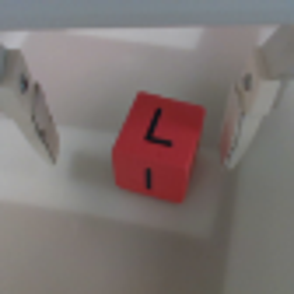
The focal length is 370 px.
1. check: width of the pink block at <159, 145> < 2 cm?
no
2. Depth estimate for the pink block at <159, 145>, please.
0.158 m
